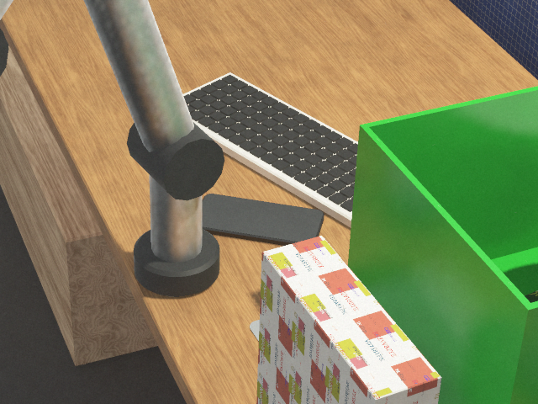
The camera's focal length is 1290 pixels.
Compute the norm of the vector from the phone at pixel (x=259, y=220) to point (x=381, y=192). Write numbers in words.

one foot

Estimate the camera's range to the phone at pixel (x=259, y=220). Write numbers in words.

five feet

is point (x=283, y=162) further away than 2 feet from cam
Return a boolean.

true

Point (x=381, y=192) is how far from the camera? Write numbers in words.

four feet

Give me the depth of point (x=321, y=211). Write numbers in words.

five feet

depth of point (x=439, y=263)
Write numbers in words.

four feet

Judge whether point (x=357, y=34) lies more than 10 feet away from the camera. Return a boolean.

false

